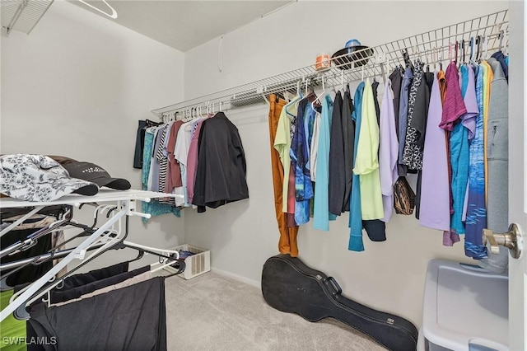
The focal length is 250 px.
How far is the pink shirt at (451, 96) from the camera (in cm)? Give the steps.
Edges: (454, 61), (447, 131)
Physical span ≈ 28.9 cm
Span in the image = √((454 − 447)² + (131 − 61)²) = 70 px
Distance = focal length × physical span ÷ span in the image = 250 × 28.9 ÷ 70 = 103.2 cm
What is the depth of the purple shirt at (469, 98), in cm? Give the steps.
Edges: (473, 69), (468, 139)
Physical span ≈ 28.1 cm
Span in the image = √((473 − 468)² + (139 − 69)²) = 70 px
Distance = focal length × physical span ÷ span in the image = 250 × 28.1 ÷ 70 = 100.4 cm
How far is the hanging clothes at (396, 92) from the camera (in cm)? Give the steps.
Edges: (400, 68), (397, 136)
Physical span ≈ 33.1 cm
Span in the image = √((400 − 397)² + (136 − 68)²) = 68 px
Distance = focal length × physical span ÷ span in the image = 250 × 33.1 ÷ 68 = 121.7 cm
